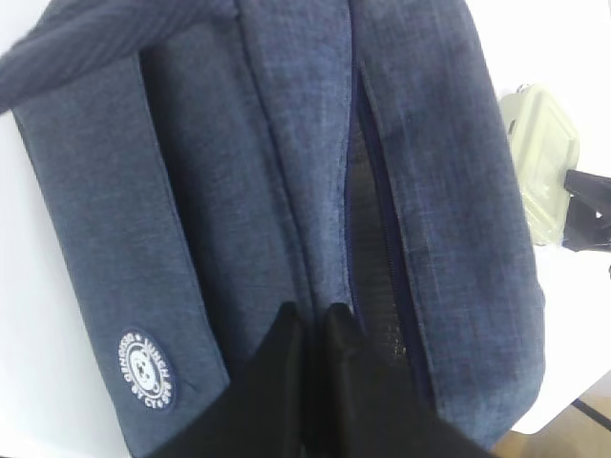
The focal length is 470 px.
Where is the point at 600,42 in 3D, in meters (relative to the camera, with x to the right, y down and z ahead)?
(0.357, -0.207, 0.572)

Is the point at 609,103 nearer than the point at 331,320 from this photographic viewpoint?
No

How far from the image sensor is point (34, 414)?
22.9 cm

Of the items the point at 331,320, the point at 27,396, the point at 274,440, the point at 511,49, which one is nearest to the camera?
the point at 274,440

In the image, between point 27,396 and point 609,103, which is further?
point 609,103

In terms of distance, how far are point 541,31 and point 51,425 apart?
0.55 meters

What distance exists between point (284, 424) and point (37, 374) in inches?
8.37

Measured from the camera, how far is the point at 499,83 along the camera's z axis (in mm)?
457

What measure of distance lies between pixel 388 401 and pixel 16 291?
21.8 centimetres

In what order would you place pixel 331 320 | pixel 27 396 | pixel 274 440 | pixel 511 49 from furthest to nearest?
pixel 511 49, pixel 27 396, pixel 331 320, pixel 274 440

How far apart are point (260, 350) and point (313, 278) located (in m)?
0.02

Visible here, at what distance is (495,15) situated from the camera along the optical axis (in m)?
0.46

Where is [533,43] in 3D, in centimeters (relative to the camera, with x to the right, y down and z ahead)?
(23.6, -17.7, 49.3)

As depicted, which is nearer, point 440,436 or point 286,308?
point 440,436

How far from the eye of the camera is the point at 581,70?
54.2cm

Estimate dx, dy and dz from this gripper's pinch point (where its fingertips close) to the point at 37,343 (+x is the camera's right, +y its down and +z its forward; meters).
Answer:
(-0.134, 0.032, 0.112)

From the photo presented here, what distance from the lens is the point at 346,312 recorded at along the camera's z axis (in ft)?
0.36

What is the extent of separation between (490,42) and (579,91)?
156mm

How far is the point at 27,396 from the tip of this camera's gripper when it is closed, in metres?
0.18

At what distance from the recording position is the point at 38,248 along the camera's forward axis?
0.777ft

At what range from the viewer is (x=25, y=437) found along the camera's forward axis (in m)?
0.23

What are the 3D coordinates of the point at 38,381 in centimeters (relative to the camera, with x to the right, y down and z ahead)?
(-13.0, 8.2, 23.1)

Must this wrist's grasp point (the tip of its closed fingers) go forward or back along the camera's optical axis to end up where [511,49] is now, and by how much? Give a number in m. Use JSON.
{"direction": "forward", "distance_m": 0.351}

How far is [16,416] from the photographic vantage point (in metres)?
0.23

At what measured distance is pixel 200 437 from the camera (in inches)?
2.57

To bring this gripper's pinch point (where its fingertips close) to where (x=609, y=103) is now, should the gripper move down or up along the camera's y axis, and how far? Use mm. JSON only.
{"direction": "up", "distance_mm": 164}
